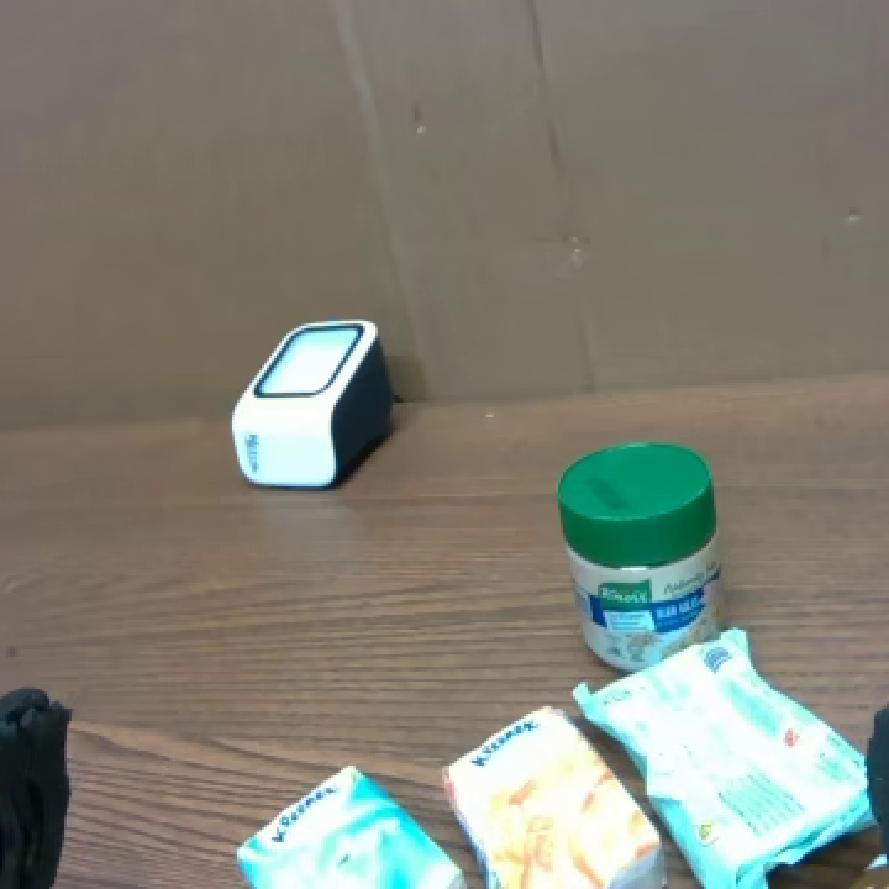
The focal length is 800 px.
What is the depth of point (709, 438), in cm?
53.2
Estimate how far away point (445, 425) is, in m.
0.64
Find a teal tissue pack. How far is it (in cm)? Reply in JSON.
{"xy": [354, 848], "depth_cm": 26.6}
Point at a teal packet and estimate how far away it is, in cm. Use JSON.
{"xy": [724, 756], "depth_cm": 27.2}
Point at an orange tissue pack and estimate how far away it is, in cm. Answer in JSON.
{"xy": [554, 803], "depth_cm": 27.0}
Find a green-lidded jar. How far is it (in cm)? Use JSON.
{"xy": [643, 554], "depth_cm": 31.9}
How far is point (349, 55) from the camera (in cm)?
58.1
